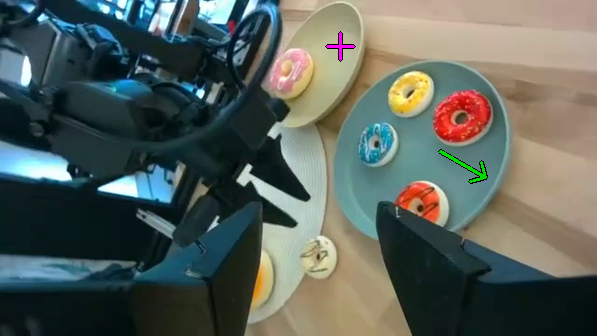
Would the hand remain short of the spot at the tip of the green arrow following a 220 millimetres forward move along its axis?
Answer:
No.
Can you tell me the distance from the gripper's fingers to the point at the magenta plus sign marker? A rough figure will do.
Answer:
388 millimetres.
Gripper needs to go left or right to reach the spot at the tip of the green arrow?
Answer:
Right.
